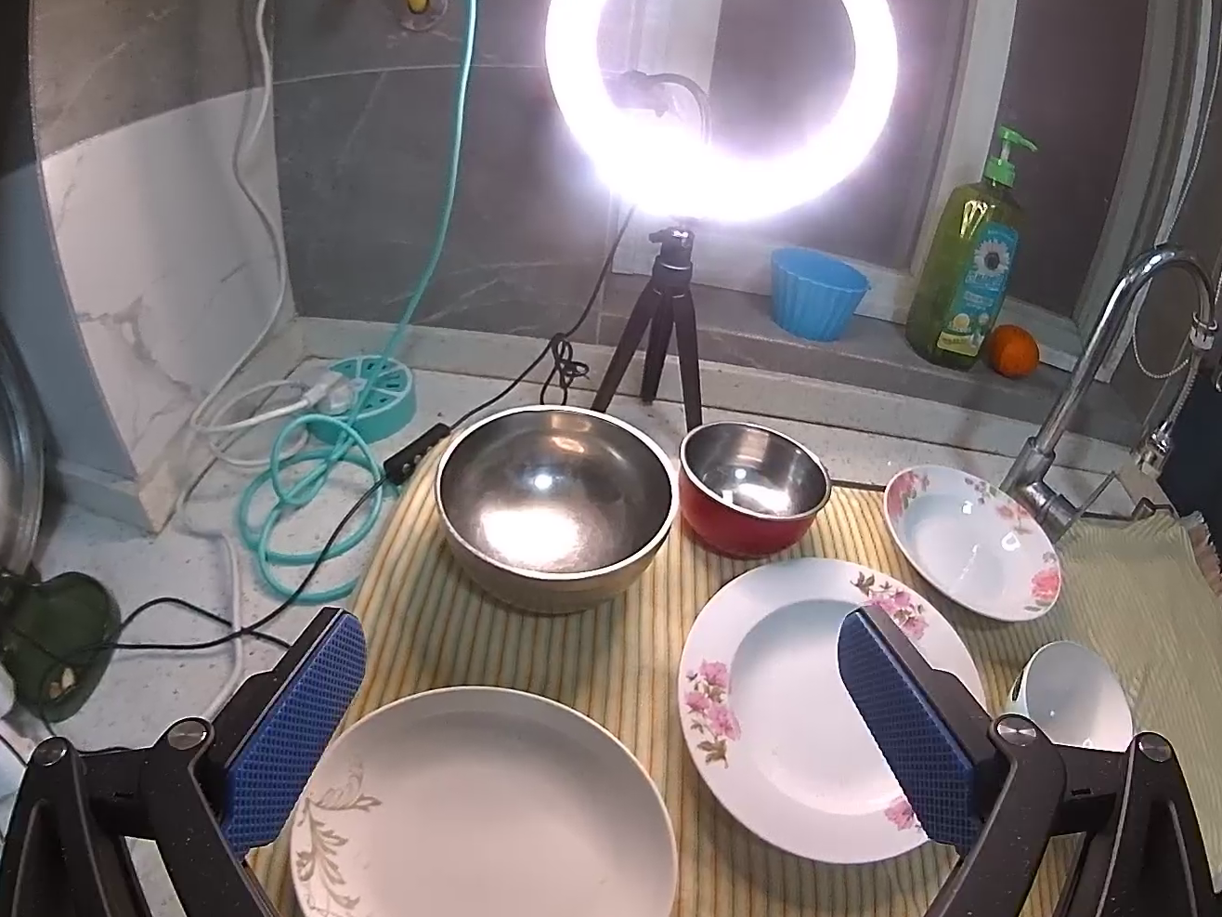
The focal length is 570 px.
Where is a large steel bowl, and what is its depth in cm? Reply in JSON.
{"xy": [555, 501], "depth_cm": 37.7}
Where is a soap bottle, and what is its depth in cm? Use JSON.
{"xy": [968, 270], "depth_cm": 49.2}
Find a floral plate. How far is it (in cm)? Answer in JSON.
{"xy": [963, 530], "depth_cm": 43.1}
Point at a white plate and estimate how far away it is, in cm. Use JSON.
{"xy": [483, 853], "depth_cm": 22.5}
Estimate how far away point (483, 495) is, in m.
0.357
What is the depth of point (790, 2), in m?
0.386
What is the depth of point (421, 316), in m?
0.579
